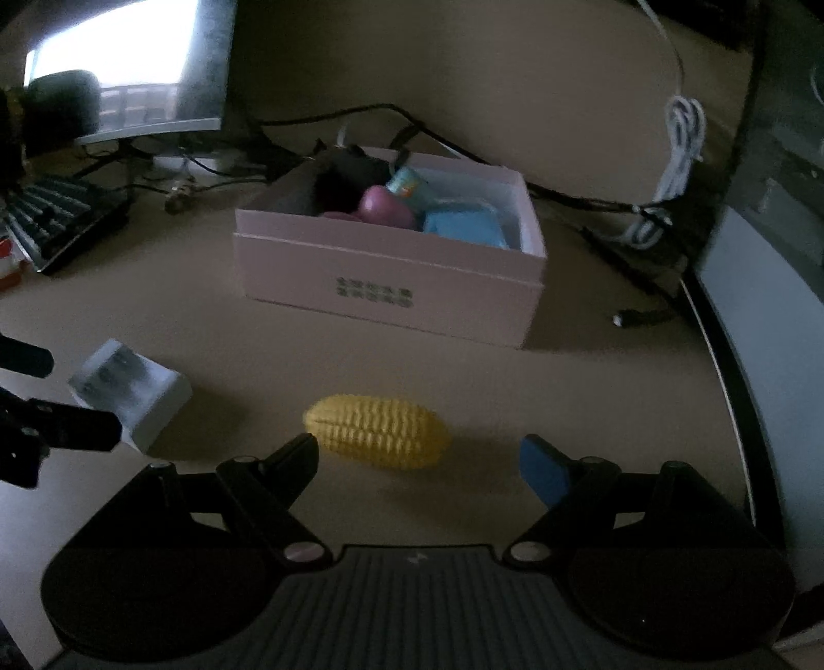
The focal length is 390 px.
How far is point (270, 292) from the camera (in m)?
0.245
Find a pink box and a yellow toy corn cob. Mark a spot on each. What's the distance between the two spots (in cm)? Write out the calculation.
Pink box: at (392, 279), depth ≈ 22.4 cm
Yellow toy corn cob: at (376, 431), depth ≈ 14.5 cm
Gap in the image plane ≈ 7.3 cm
Depth gap = 22.4 − 14.5 = 7.9 cm
Total distance = √(gap in the image plane² + depth gap²) = √(7.3² + 7.9²) = 10.8 cm
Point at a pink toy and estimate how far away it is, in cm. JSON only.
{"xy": [384, 206], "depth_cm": 27.3}
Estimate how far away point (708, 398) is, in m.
0.230
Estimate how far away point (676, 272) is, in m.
0.351
